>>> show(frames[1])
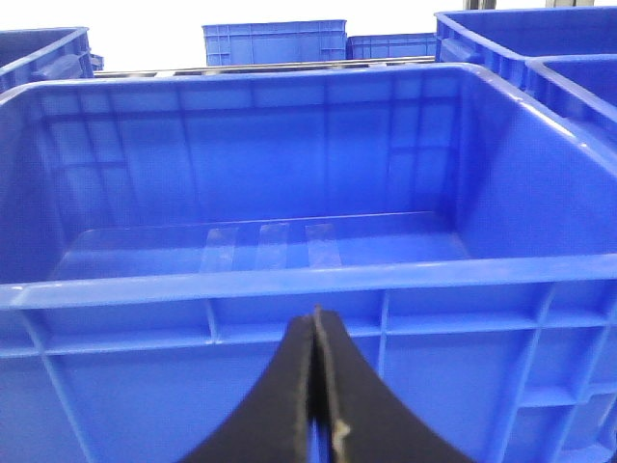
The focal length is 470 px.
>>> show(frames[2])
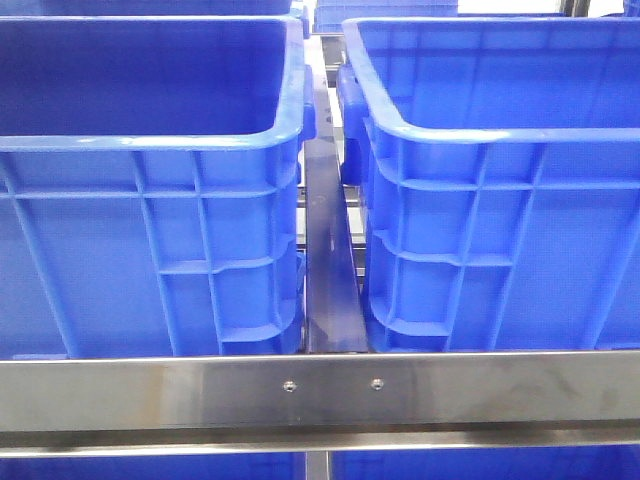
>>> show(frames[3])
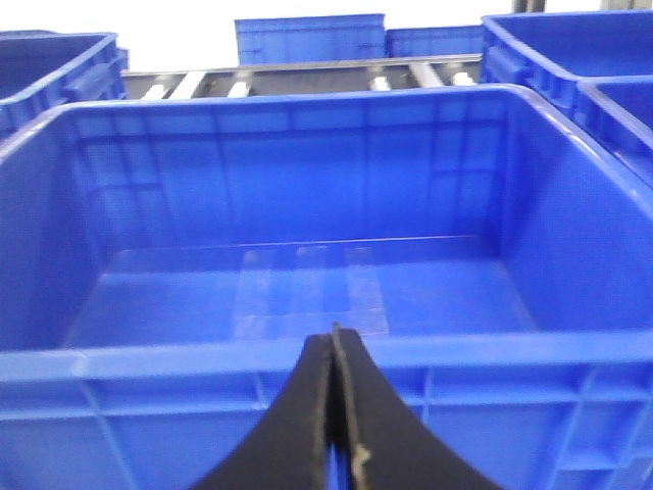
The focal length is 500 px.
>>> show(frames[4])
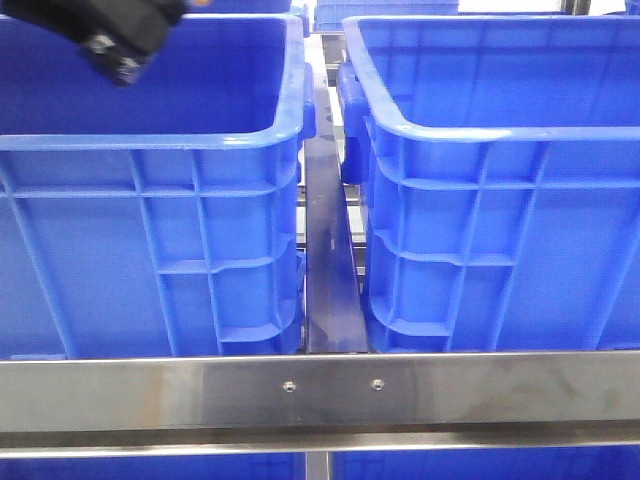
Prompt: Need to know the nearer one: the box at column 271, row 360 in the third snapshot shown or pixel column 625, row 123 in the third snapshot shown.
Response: The box at column 271, row 360 in the third snapshot shown

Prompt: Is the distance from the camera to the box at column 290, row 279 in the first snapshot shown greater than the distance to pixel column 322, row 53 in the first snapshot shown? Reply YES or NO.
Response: NO

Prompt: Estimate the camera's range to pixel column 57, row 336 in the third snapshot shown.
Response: Approx. 42.1 cm

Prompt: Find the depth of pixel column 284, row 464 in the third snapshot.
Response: Approx. 6.6 cm

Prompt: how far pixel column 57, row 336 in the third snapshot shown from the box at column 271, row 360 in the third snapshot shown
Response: Approx. 30.7 cm

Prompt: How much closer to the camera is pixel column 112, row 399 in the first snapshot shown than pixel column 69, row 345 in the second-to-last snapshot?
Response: 21.7 cm

